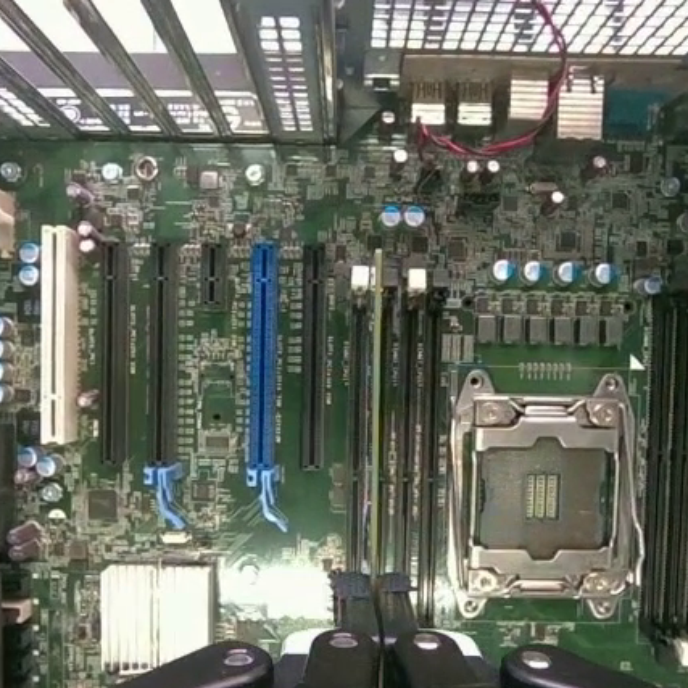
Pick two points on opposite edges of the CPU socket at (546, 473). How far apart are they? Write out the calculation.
Actual size: about 8.3 cm
Edge pixels: (546, 397), (546, 596)
Size in the image = 596 - 397 = 199 px
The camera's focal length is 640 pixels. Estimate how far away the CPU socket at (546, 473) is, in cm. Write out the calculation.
Depth = focal length * actual size / size in the image = 640 * 8.3 / 199 = 26.7 cm
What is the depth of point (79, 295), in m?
0.259
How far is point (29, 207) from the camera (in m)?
0.258
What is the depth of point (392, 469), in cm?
26.2
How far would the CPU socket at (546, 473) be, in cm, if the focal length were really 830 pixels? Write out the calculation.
Depth = focal length * actual size / size in the image = 830 * 8.3 / 199 = 34.6 cm
